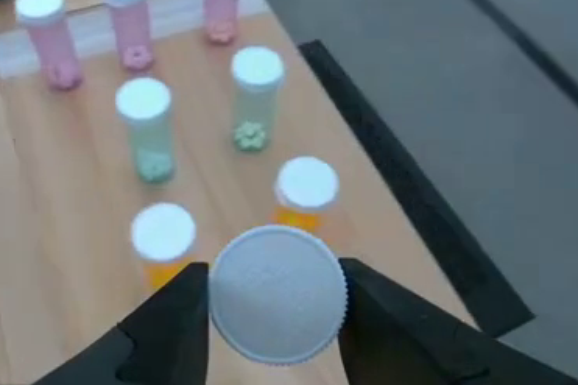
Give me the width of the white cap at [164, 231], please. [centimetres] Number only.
2.6
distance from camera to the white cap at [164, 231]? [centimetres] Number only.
21.0
